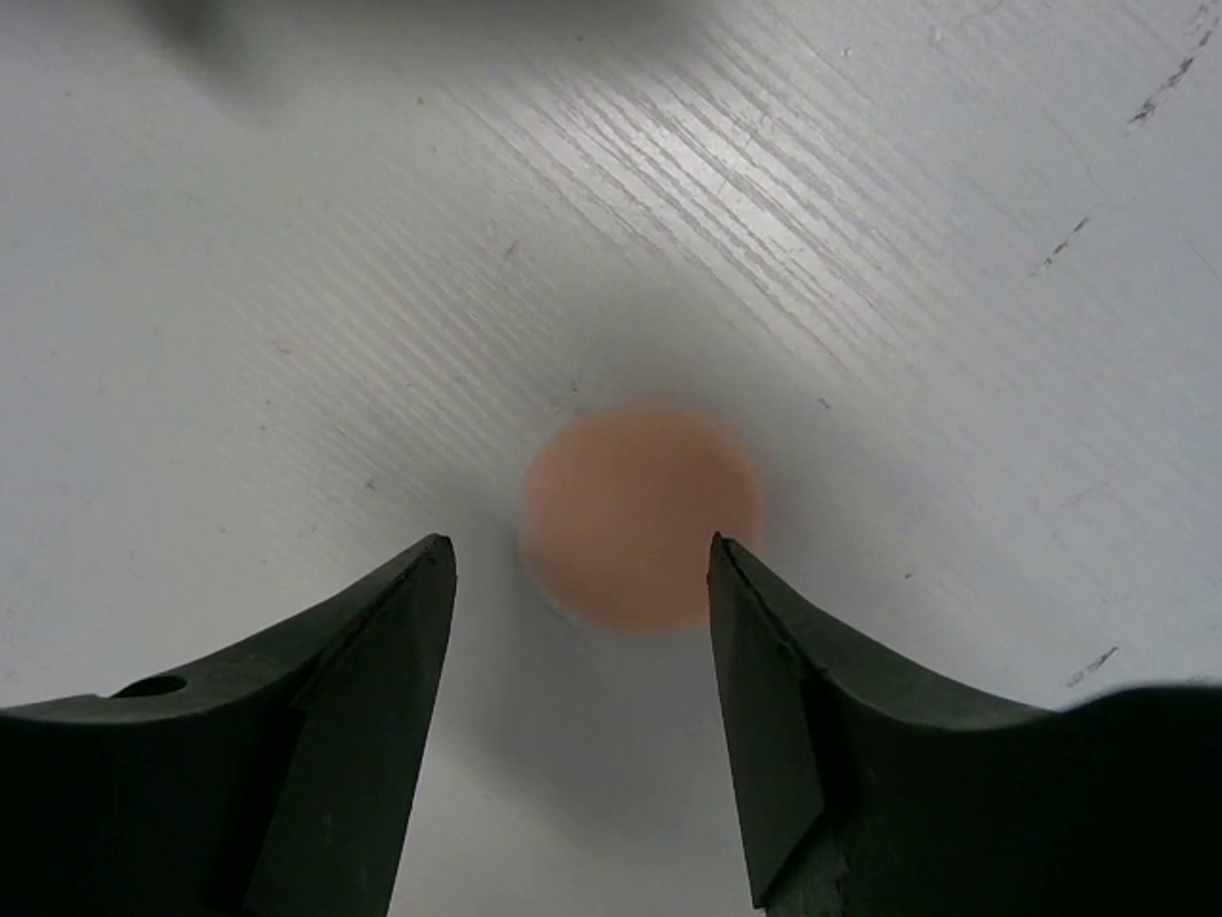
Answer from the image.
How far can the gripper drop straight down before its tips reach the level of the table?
39 millimetres
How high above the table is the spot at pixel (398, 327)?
0 millimetres
